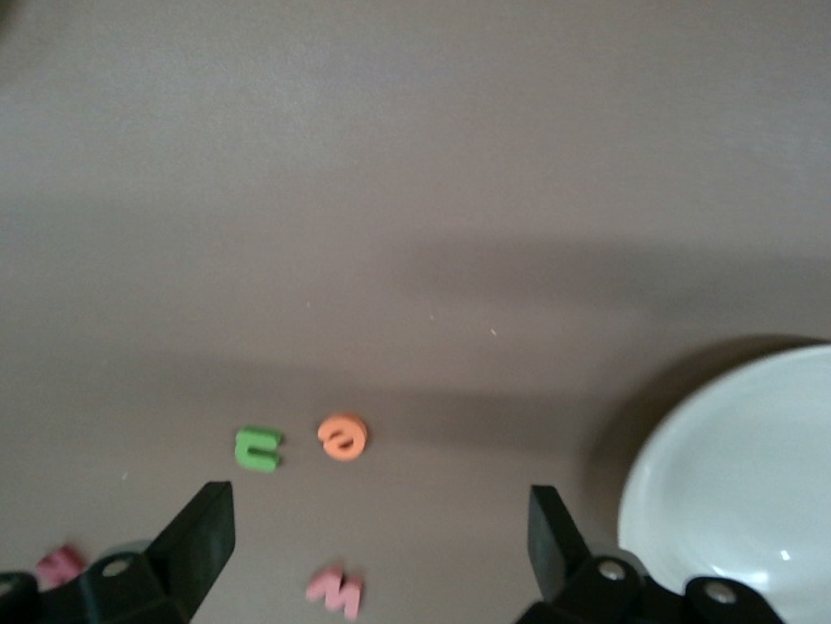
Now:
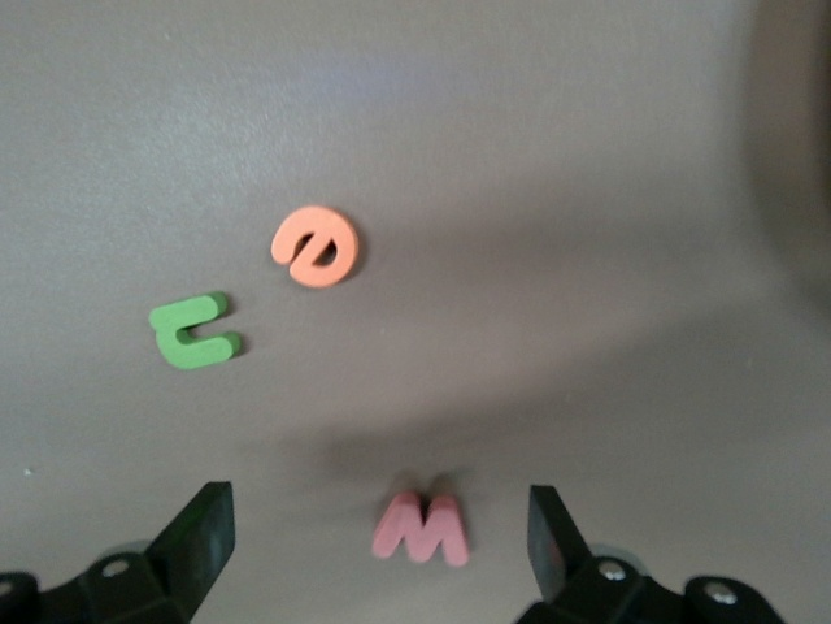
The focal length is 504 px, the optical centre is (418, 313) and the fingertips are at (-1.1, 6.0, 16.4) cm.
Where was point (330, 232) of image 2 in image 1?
[352, 434]
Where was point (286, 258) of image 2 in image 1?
[323, 438]
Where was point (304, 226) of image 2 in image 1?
[339, 427]
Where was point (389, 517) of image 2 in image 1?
[320, 579]
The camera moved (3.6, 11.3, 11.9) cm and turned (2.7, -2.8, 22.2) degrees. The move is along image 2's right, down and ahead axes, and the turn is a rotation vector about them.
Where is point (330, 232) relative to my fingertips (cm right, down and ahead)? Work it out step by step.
Same point in image 1: (352, 434)
Lens distortion: small
With the camera's turn undone = (352, 434) rotated by (-2.7, 2.8, -22.2) degrees = (431, 470)
Disparity in y = 470 − 232 = 238 px
Pixels from centre = 470 − 313 = 157 px
Depth = (focal length × move down − pixels from centre × move ahead) / disparity = (504 × 11.3 − 157 × 11.9) / 238 = (5695.2 − 1868.3) / 238 = 3826.9 / 238 = 16.1 cm
Right of the camera = (x − centre x) × depth / focal length = (330 − 418) × 16.1 / 504 = -2.8 cm
Down from the camera = (y − centre y) × depth / focal length = (232 − 313) × 16.1 / 504 = -2.6 cm
Offset = (right, down, depth) − fingertips = (-2.8, -2.6, 16.1) − (-1.1, 6.0, 16.4) = (-1.7, -8.6, -0.3) cm
Would the fingertips close on that exact spot? no
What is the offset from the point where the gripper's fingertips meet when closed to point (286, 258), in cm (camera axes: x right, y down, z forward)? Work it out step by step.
Same point in image 1: (323, 438)
Lens distortion: small
With the camera's turn undone = (323, 438) rotated by (-2.7, 2.8, -22.2) degrees = (406, 485)
Disparity in y = 485 − 258 = 227 px
Pixels from centre = 485 − 313 = 172 px
Depth = (focal length × move down − pixels from centre × move ahead) / disparity = (504 × 11.3 − 172 × 11.9) / 227 = (5695.2 − 2046.8) / 227 = 3648.4 / 227 = 16.1 cm
Right of the camera = (x − centre x) × depth / focal length = (286 − 418) × 16.1 / 504 = -4.2 cm
Down from the camera = (y − centre y) × depth / focal length = (258 − 313) × 16.1 / 504 = -1.8 cm
Offset = (right, down, depth) − fingertips = (-4.2, -1.8, 16.1) − (-1.1, 6.0, 16.4) = (-3.1, -7.8, -0.3) cm
Would the fingertips close on that exact spot? no
